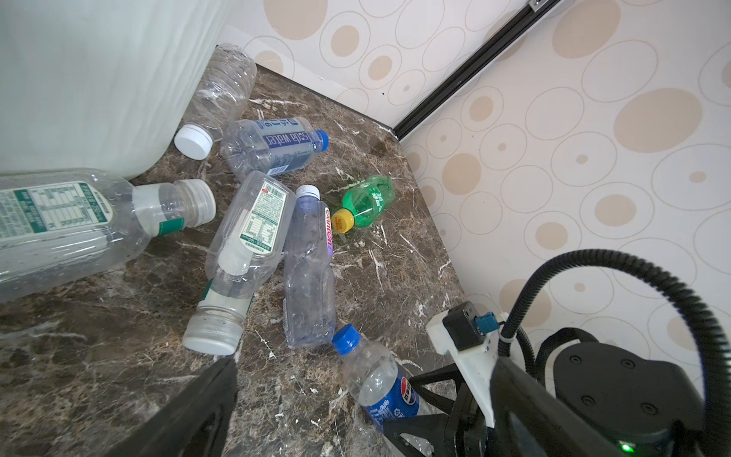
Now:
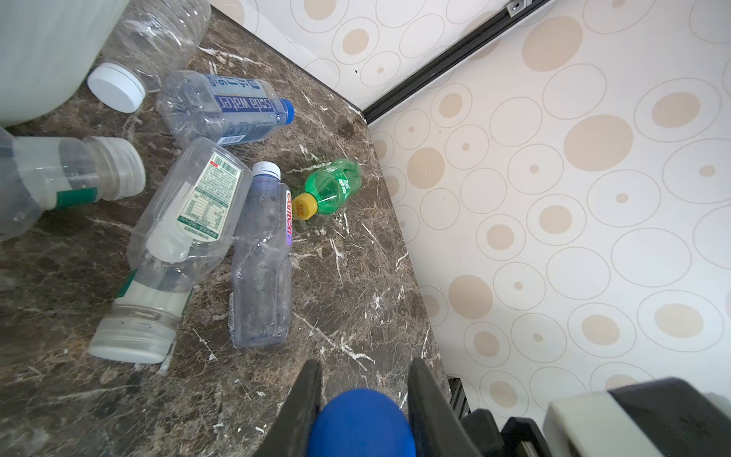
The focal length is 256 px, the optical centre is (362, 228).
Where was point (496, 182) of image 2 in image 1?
[540, 178]
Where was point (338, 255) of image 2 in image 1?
[378, 265]
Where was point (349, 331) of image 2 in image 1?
[393, 338]
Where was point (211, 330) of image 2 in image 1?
[269, 332]
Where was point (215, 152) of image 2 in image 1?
[265, 181]
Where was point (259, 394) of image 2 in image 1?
[313, 391]
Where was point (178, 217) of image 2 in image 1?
[240, 235]
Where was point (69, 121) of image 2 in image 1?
[163, 171]
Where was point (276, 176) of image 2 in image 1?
[316, 196]
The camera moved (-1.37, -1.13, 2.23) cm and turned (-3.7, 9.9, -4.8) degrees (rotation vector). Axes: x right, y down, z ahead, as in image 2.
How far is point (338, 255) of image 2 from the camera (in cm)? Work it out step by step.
Match in image 1: (378, 265)
Lens distortion: small
Corrected for the turn = (378, 265) rotated by (3.7, -9.9, 4.8) degrees = (331, 248)
Disparity in x = 331 - 338 = -7 px, too small to triangulate
Depth ≈ 41.5 cm
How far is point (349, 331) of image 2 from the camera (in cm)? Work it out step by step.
Match in image 1: (393, 338)
Lens distortion: small, but non-square pixels can throw off triangulation
Depth ≈ 37.5 cm
